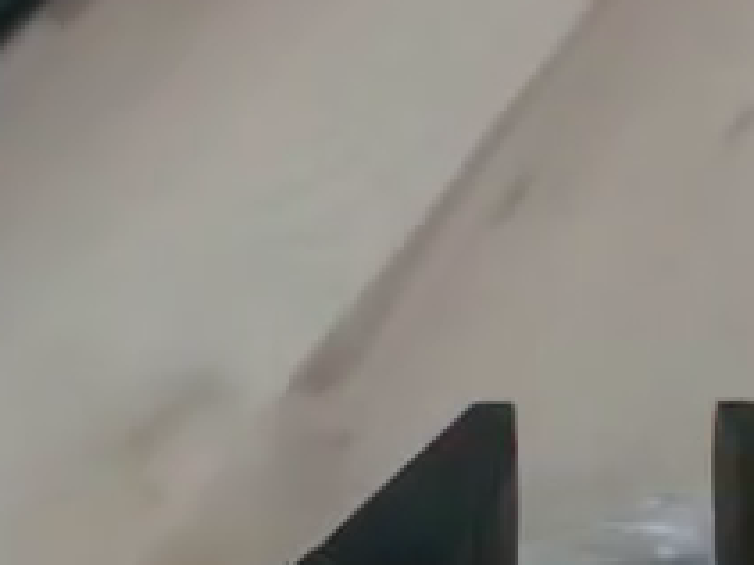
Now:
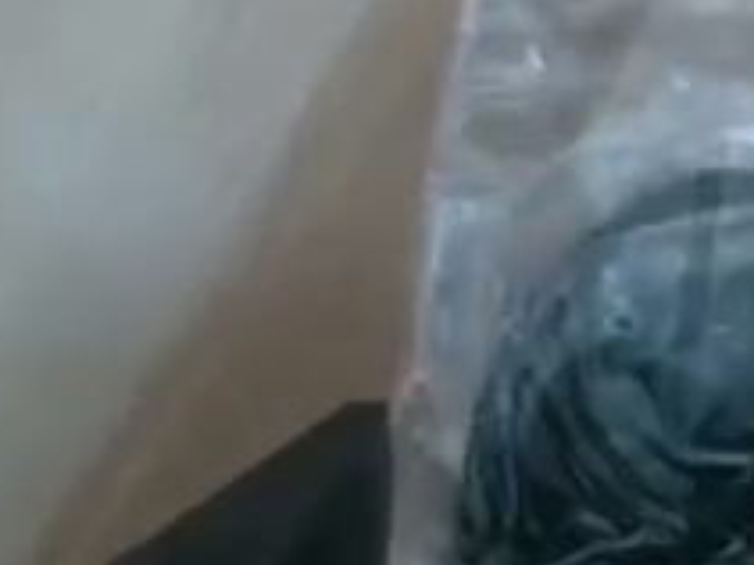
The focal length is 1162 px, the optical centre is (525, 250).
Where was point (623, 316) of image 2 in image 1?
out of view
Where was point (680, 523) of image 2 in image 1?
out of view
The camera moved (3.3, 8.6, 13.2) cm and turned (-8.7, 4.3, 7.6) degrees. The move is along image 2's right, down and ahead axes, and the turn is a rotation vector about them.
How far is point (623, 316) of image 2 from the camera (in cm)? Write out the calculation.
Same point in image 1: out of view, so can't triangulate
Depth ~ 12.3 cm
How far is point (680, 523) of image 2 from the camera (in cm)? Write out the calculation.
Same point in image 1: out of view, so can't triangulate
Depth ~ 12.3 cm
